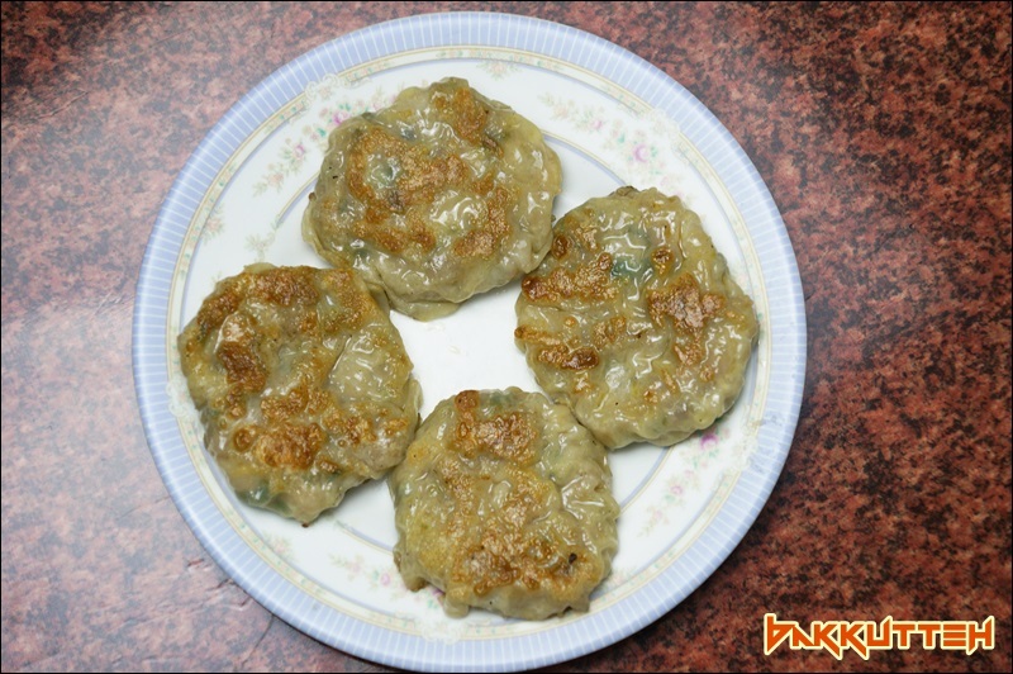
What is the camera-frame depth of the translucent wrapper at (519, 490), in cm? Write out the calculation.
Edge pixels: (509, 387), (509, 618)
Actual size parallel to the image plane ~ 8.3 cm
Size in pixels = 618 - 387 = 231 px
Focal length ~ 2530 px
Distance from the camera = focal length * actual size / size in pixels = 2530 * 8.3 / 231 = 90.9 cm
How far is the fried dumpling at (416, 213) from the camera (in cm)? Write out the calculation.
Edge pixels: (308, 197), (559, 195)
Actual size parallel to the image plane ~ 9.2 cm
Size in pixels = sqrt((559 - 308)**2 + (197 - 195)**2) = 251 px
Distance from the camera = focal length * actual size / size in pixels = 2530 * 9.2 / 251 = 92.7 cm
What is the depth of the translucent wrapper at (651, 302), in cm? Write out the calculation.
Edge pixels: (625, 187), (625, 447)
Actual size parallel to the image plane ~ 9.5 cm
Size in pixels = 447 - 187 = 260 px
Distance from the camera = focal length * actual size / size in pixels = 2530 * 9.5 / 260 = 92.4 cm
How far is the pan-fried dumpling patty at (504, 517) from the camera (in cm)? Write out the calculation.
Edge pixels: (511, 387), (510, 619)
Actual size parallel to the image plane ~ 8.4 cm
Size in pixels = sqrt((511 - 510)**2 + (619 - 387)**2) = 232 px
Distance from the camera = focal length * actual size / size in pixels = 2530 * 8.4 / 232 = 91.6 cm
